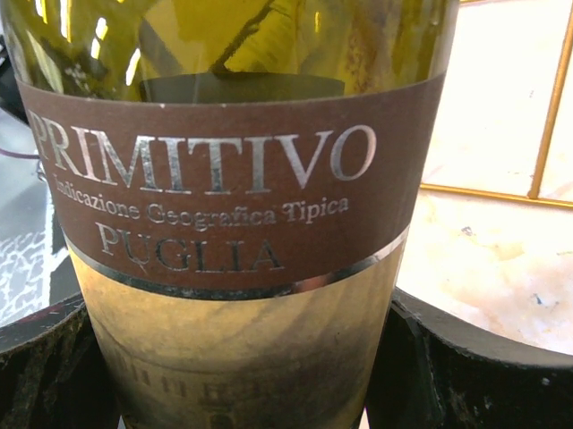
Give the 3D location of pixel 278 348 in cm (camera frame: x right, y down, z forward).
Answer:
(-0.1, 2.2, 6.5)

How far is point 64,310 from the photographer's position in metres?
0.09

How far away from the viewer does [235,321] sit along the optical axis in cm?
6.0

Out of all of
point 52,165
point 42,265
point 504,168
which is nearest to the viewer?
point 52,165

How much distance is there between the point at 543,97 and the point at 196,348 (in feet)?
1.08

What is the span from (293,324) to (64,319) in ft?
0.18

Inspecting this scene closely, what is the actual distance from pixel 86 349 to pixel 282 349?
5.2 cm

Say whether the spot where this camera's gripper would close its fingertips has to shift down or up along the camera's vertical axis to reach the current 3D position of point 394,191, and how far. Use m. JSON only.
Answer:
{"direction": "up", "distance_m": 0.025}

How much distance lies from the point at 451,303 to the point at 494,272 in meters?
0.03

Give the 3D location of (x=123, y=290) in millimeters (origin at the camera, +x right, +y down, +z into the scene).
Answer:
(-27, 12, 61)

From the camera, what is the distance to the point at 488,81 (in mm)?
321

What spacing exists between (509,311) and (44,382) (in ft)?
0.84

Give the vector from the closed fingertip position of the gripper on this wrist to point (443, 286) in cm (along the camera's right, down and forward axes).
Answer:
(12.0, 2.7, 11.9)

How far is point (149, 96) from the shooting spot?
4.5cm

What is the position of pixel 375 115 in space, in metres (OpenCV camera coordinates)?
(0.011, -0.013, 0.051)

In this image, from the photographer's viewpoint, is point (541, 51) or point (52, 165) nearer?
point (52, 165)

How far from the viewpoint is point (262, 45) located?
0.145ft

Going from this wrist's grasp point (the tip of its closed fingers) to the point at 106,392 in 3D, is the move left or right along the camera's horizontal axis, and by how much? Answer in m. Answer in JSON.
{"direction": "left", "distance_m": 0.032}

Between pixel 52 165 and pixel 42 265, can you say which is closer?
pixel 52 165

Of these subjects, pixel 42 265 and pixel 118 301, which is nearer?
pixel 118 301

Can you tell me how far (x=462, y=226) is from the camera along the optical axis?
28.0 centimetres

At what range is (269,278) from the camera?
0.06 metres

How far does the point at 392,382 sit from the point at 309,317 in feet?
0.17

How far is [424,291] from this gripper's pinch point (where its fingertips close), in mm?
167

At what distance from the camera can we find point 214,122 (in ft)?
0.15

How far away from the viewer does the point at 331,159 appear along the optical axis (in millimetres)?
51

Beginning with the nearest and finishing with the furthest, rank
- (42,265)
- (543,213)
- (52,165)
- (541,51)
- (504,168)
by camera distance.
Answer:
(52,165)
(543,213)
(504,168)
(541,51)
(42,265)
